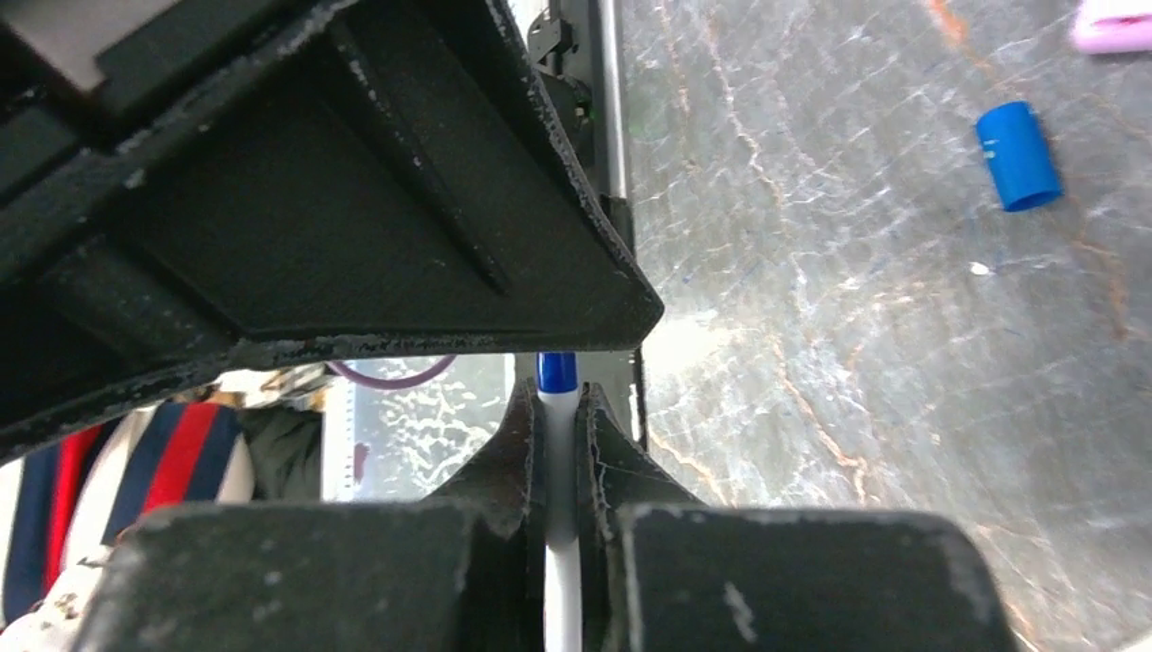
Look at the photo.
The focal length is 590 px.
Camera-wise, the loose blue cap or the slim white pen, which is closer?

The slim white pen.

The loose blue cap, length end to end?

1.3 inches.

